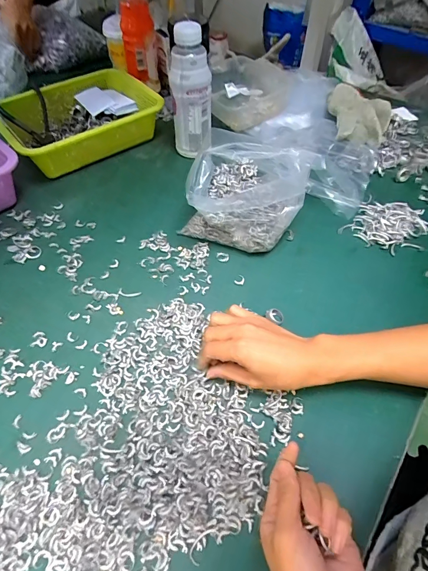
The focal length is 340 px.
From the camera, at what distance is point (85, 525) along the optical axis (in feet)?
0.977

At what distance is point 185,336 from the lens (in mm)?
410

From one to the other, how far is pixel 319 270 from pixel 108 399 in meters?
0.320

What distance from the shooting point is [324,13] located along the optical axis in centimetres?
72.1

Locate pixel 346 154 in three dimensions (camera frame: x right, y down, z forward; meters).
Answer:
(0.234, -0.231, 0.604)

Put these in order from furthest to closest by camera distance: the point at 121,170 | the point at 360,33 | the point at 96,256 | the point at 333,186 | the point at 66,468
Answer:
1. the point at 360,33
2. the point at 121,170
3. the point at 333,186
4. the point at 96,256
5. the point at 66,468

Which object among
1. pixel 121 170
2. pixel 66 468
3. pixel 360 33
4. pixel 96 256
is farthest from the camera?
pixel 360 33

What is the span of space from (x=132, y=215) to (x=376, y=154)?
1.445 ft

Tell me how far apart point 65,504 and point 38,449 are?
61 mm

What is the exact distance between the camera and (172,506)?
30.5 centimetres

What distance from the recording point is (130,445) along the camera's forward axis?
338 millimetres

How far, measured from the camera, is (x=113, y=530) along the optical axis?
29.8cm

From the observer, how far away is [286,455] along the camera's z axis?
0.291 metres

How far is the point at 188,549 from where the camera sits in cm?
29.1

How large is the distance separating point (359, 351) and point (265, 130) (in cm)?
49.7

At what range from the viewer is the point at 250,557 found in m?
0.290

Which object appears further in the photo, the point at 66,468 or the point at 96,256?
the point at 96,256

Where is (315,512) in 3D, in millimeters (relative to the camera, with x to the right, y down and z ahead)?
(75, 167, 251)

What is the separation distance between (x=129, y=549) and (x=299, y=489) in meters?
0.155

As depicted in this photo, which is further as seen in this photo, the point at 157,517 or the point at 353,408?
the point at 353,408

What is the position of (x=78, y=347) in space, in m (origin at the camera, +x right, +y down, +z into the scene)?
(-0.160, 0.073, 0.405)

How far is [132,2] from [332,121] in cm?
44.9

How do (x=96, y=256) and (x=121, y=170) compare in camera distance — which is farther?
(x=121, y=170)
